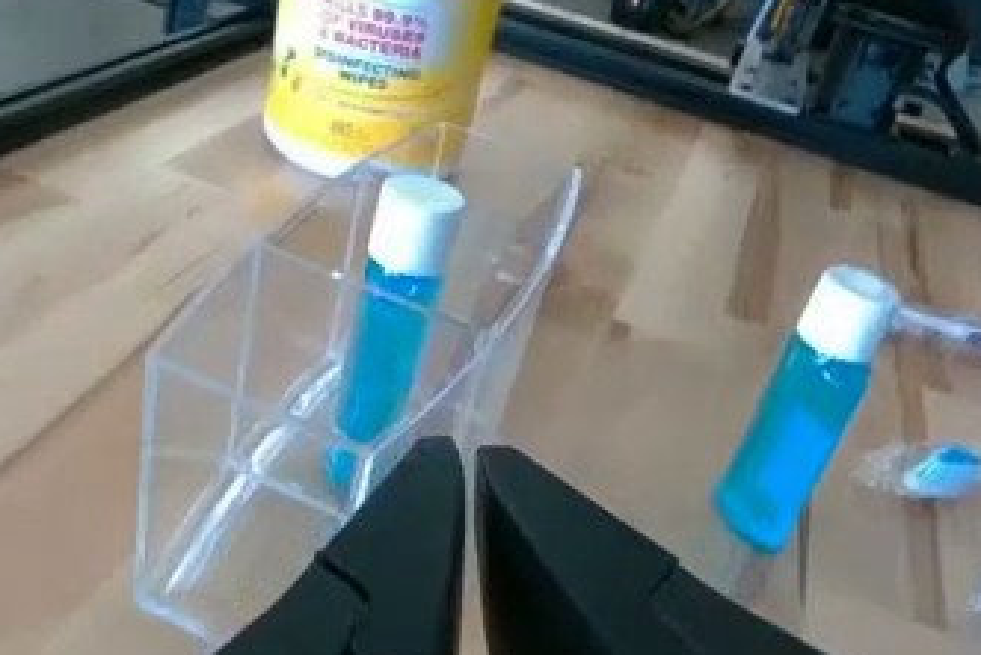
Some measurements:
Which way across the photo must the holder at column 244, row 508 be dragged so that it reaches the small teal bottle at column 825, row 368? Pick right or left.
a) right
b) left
a

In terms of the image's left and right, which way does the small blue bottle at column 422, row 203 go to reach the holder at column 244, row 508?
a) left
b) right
a

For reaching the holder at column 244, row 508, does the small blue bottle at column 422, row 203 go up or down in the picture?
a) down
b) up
a

